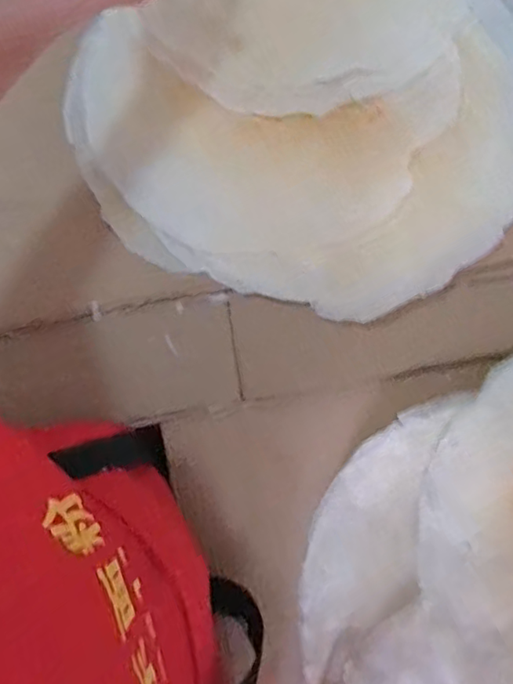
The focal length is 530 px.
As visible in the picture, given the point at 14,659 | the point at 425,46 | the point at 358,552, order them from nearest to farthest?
the point at 14,659
the point at 425,46
the point at 358,552

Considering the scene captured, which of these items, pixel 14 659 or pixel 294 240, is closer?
pixel 14 659

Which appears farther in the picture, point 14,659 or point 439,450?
point 439,450

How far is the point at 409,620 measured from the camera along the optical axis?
47.9 centimetres

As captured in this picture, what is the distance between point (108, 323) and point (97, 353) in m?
0.026

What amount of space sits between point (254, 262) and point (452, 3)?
31.3 cm

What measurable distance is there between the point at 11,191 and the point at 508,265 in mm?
461

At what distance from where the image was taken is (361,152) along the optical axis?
451 mm

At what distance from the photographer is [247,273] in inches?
18.99

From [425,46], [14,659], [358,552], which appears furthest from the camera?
[358,552]

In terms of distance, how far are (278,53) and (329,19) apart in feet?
0.191

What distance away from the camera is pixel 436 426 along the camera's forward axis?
1.563ft

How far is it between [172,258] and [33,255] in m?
0.125

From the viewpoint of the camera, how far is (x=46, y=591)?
27.9 centimetres

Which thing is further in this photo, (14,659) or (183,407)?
(183,407)

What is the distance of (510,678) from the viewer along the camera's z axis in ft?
1.501

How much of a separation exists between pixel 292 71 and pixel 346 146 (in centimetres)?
8.9

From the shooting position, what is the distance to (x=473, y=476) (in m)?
0.467

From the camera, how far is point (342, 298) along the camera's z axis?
0.474 meters

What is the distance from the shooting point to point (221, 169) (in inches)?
18.70

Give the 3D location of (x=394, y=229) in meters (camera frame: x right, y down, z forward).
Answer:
(0.122, -0.101, 0.453)

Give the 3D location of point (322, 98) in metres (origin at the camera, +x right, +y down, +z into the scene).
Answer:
(0.060, -0.226, 0.450)

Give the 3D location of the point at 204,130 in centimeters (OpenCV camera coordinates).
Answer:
(-5.0, -19.9, 47.1)
